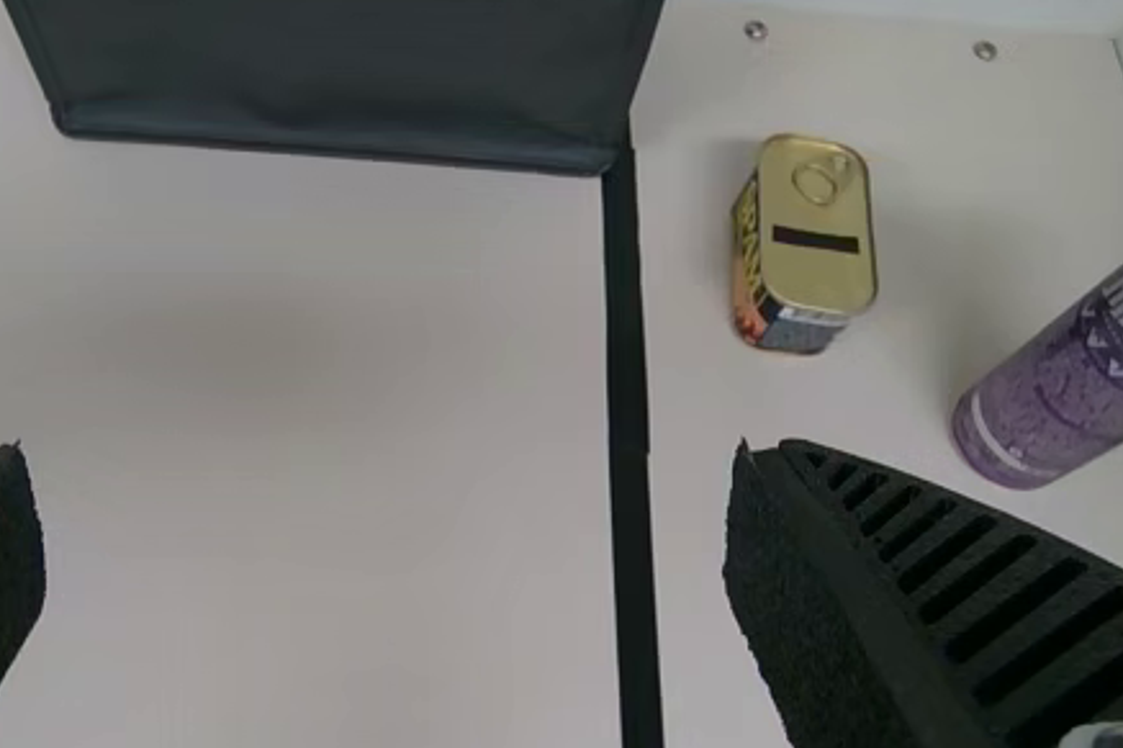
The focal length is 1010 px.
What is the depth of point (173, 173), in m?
0.52
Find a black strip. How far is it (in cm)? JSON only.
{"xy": [623, 268], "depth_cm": 51.9}
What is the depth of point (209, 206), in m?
0.52
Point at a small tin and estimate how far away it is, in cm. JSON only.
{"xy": [805, 260], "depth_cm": 47.5}
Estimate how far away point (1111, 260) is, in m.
0.55
